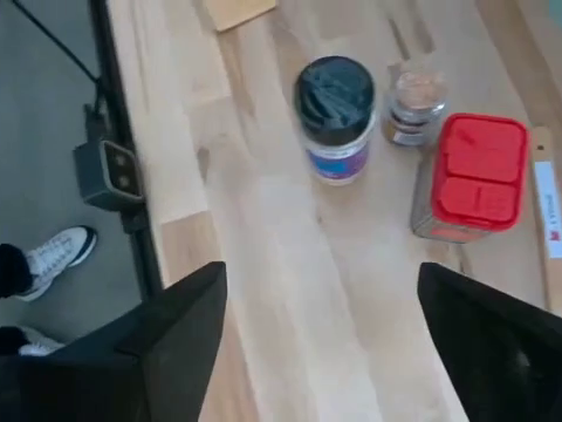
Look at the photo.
> Needed: the hand-frame displacement taking the fingertips to the red jar seen at (473, 168). Use centimeters. A rough figure will do. Tell me briefly.
Move the gripper 9cm to the right, 0cm up and 11cm forward.
